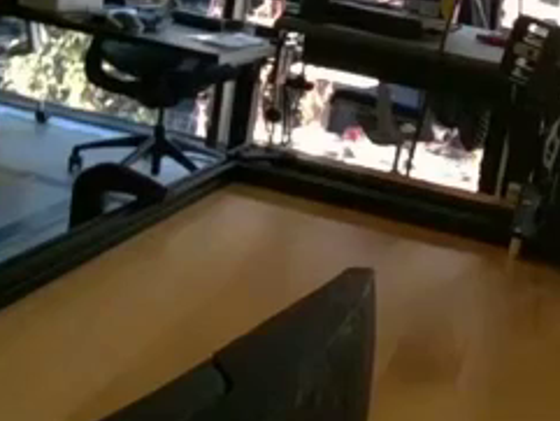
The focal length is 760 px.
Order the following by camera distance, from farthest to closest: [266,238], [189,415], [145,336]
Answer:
[266,238]
[145,336]
[189,415]

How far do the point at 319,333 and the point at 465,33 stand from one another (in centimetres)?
117.9

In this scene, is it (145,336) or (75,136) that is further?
(75,136)

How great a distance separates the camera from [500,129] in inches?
40.09

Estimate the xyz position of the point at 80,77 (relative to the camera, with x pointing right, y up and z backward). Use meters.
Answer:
(-0.861, 0.594, -3.565)

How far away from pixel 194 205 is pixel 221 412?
26.61 inches

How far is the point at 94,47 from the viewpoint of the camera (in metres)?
2.916

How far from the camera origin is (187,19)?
7.575ft

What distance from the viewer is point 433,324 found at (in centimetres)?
56.7

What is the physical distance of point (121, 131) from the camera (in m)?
3.591

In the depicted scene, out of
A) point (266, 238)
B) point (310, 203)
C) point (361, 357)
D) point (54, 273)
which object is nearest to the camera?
point (361, 357)

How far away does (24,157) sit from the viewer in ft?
10.970

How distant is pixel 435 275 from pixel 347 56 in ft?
1.639

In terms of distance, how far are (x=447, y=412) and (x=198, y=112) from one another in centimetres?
278.6

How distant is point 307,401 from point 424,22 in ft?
3.671

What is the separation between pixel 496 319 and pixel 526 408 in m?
0.120

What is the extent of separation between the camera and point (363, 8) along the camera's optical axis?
112.1 centimetres

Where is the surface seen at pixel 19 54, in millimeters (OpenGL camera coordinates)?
(-1109, 688, -3558)

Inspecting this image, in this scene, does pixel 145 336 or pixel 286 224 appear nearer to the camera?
pixel 145 336

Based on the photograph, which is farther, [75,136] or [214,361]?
[75,136]

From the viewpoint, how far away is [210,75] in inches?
104.88

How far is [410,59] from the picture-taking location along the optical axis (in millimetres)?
1024

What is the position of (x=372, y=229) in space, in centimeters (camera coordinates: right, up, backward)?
(9.1, -1.8, -73.4)
